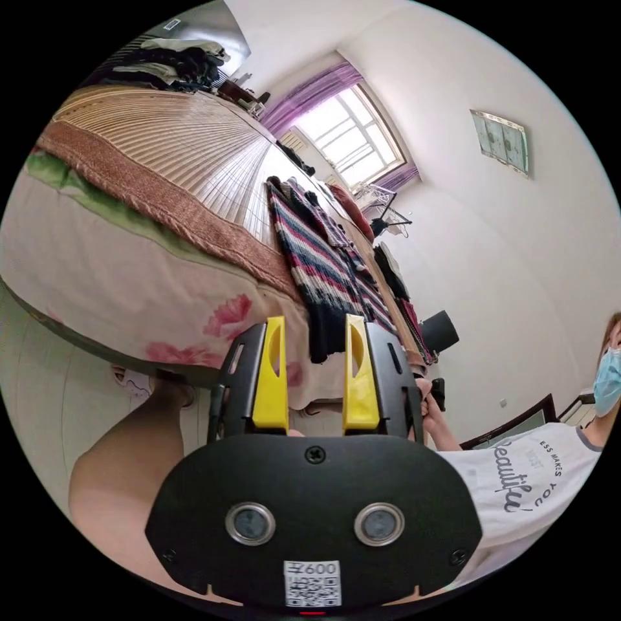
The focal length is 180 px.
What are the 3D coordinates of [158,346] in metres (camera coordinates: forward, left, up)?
(0.186, 0.204, -0.041)

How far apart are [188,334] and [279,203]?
39.0 centimetres

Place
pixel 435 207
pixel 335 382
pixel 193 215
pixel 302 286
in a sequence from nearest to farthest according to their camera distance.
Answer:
pixel 193 215, pixel 302 286, pixel 335 382, pixel 435 207

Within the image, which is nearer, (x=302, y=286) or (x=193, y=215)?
(x=193, y=215)

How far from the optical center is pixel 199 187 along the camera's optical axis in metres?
0.21

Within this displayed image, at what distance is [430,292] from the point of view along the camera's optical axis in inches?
149.79

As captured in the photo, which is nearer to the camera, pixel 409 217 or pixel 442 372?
pixel 442 372

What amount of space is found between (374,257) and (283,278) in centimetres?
148.2

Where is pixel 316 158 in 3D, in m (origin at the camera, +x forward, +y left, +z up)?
(4.380, -0.091, 4.768)

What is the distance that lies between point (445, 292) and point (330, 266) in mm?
4380

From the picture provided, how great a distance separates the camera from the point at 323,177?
4835 mm

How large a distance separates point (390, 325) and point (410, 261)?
4.47 metres

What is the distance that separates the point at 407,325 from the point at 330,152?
5.96m

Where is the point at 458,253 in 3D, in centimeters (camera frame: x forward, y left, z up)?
(355.1, -362.0, 154.1)

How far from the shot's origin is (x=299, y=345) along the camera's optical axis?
296mm

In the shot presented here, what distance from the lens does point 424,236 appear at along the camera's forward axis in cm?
429.0

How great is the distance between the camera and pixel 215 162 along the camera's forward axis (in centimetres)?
28.8

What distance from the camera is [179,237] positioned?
0.16 m

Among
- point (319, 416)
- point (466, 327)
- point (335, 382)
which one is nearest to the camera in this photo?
point (335, 382)

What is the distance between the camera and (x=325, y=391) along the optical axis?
418mm

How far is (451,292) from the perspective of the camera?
350.0 cm

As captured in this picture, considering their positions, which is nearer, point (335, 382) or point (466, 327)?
point (335, 382)

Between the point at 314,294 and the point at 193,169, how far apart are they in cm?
32.4
